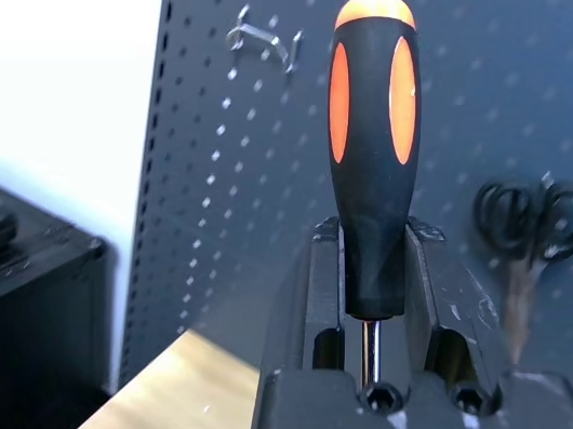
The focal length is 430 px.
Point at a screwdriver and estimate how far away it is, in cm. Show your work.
Location: (375, 165)
Edges: (334, 189), (412, 189)
Size in the image = 412 - 334 = 78 px
Actual size ≈ 2.2 cm
Distance from the camera = focal length * actual size / size in the image = 430 * 2.2 / 78 = 12.1 cm
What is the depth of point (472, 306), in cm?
8.7
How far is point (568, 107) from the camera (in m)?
0.263
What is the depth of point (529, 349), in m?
0.327
